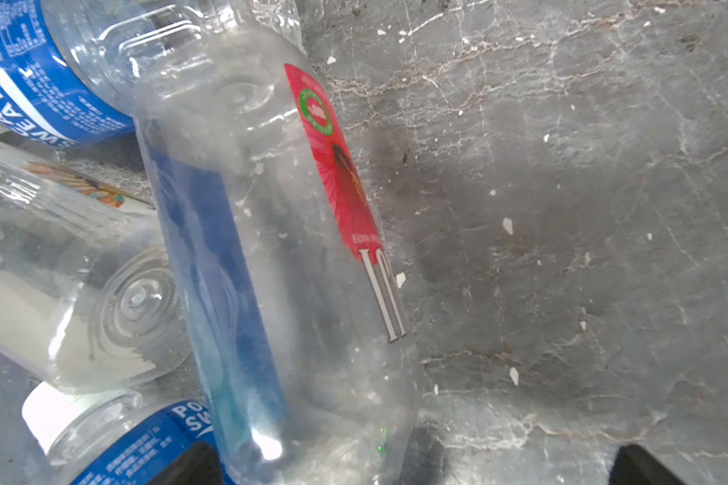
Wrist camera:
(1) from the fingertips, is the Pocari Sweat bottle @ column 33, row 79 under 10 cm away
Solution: No.
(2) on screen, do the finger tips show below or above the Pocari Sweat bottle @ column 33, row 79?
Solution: Below.
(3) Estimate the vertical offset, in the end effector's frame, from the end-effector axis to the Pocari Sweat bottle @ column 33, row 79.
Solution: Up 6.5 cm.
